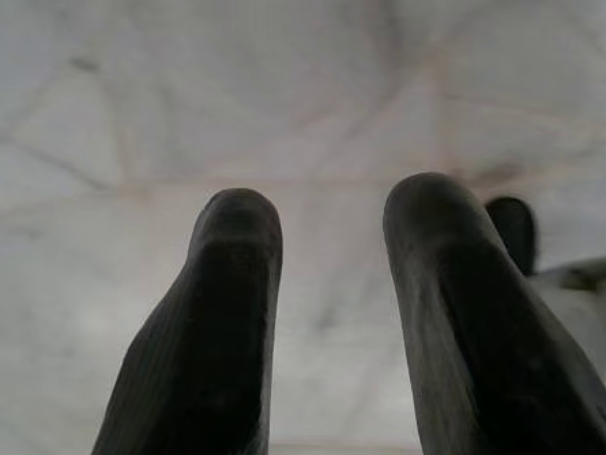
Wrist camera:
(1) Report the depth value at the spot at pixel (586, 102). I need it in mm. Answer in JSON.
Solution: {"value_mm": 607}
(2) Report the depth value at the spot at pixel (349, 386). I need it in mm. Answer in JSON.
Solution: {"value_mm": 677}
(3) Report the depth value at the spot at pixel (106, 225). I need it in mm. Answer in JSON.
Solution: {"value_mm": 683}
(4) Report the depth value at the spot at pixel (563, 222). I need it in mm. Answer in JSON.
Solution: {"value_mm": 626}
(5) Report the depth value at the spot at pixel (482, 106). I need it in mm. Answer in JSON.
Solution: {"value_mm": 617}
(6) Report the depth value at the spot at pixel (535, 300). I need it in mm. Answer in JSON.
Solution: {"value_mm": 69}
